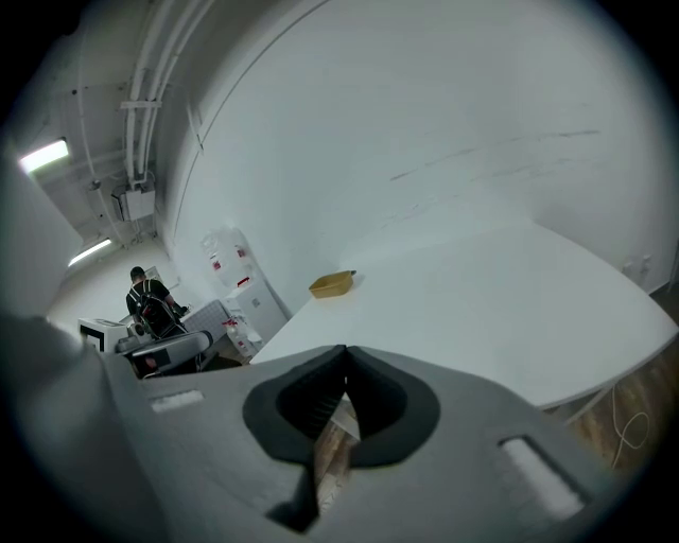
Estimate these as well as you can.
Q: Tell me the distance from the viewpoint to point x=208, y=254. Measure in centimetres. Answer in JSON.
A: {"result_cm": 102.9}
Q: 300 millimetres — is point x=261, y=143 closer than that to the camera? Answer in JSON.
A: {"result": false}
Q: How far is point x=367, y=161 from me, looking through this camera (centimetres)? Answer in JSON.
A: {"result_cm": 59.0}
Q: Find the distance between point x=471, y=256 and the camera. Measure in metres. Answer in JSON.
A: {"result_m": 0.423}
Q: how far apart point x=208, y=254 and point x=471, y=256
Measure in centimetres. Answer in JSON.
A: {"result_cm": 156.0}
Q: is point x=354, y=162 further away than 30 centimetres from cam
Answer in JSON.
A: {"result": true}
